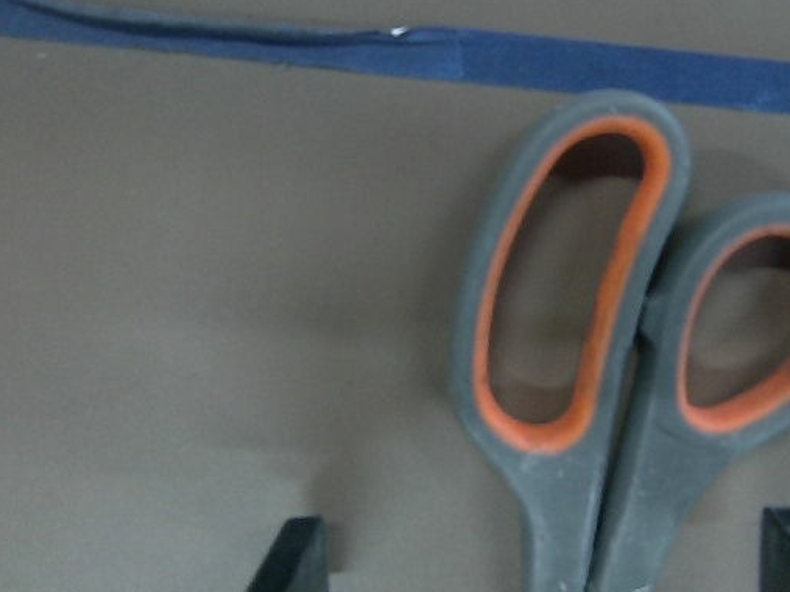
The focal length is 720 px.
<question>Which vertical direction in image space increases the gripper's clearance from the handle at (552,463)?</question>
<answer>down</answer>
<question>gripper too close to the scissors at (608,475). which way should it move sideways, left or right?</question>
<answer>left</answer>
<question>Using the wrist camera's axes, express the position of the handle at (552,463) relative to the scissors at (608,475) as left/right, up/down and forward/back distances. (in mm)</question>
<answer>left by 12 mm; up by 4 mm; back by 7 mm</answer>
